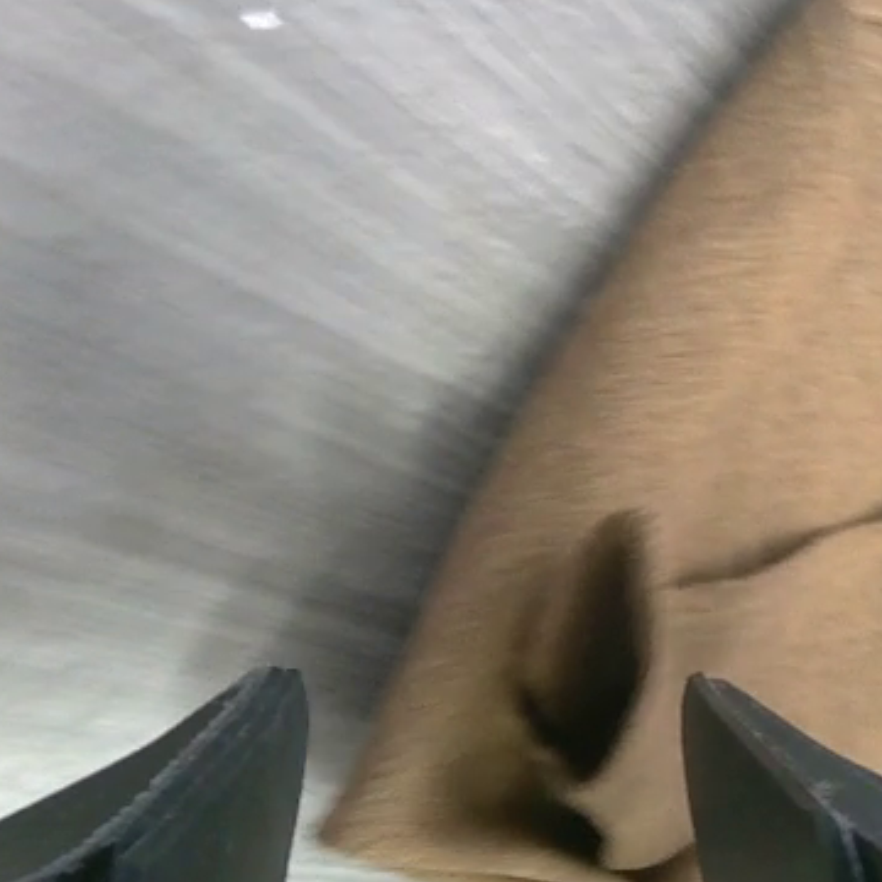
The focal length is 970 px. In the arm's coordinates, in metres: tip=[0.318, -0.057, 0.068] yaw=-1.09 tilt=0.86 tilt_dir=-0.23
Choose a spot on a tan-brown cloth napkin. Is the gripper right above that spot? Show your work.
Tan-brown cloth napkin: at (797, 456)
Spot straight below the gripper: (323, 610)
Offset right in the picture ≈ 0.143 m
Offset up in the picture ≈ 0.020 m
Picture right, in the arm's axes = (cos(yaw), sin(yaw)) = (cos(-1.09), sin(-1.09)) = (0.462, -0.887)
Picture up, in the arm's axes = (-sin(yaw), cos(yaw)) = (0.887, 0.462)
Move = offset right × picture right + offset up × picture up = 0.143 × (0.462, -0.887) + 0.020 × (0.887, 0.462) = (0.084, -0.118) m
Goal = tip + move = (0.318, -0.057) + (0.084, -0.118) = (0.402, -0.175) m
Distance to move = √(0.084² + (-0.118)²) = 0.145 m
Lined up (within 0.02 m)? 0.145 ≥ 0.02, so no
